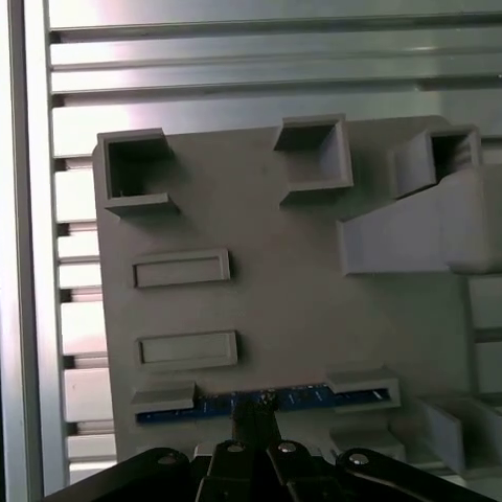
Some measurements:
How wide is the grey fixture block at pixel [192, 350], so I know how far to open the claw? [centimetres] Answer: It measures about 2.0 centimetres.
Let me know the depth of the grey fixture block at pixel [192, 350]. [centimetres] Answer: It's about 23.3 centimetres away.
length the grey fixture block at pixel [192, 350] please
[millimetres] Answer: Around 56 millimetres, longest side.
